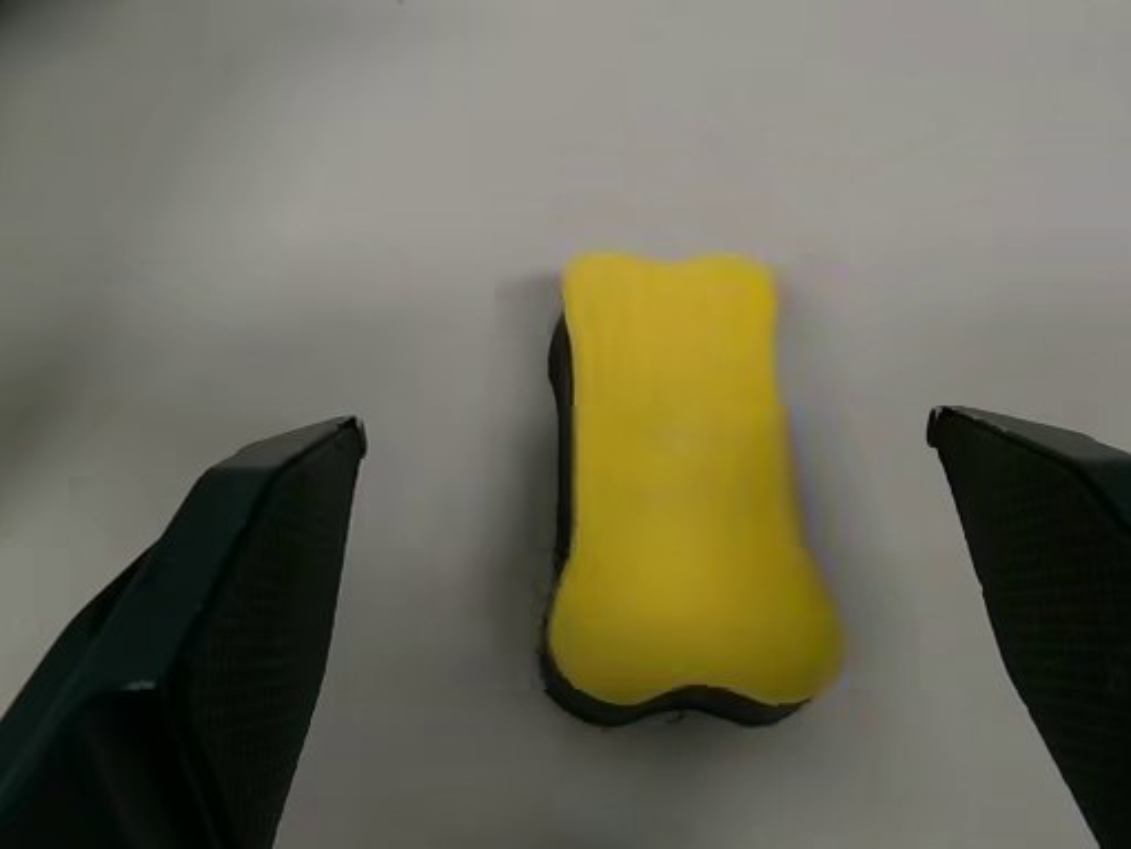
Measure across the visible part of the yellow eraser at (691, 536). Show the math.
Actual span ~ 7.0 cm
Edge pixels: (691, 260), (691, 708)
Span in the image = 708 - 260 = 448 px
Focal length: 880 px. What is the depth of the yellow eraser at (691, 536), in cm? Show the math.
Depth = focal length * actual span / span in the image = 880 * 7.0 / 448 = 13.8 cm
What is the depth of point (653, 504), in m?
0.123
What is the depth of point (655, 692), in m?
0.112
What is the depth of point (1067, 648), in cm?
7.7
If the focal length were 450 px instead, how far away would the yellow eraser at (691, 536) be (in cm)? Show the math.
Depth = focal length * actual span / span in the image = 450 * 7.0 / 448 = 7.0 cm
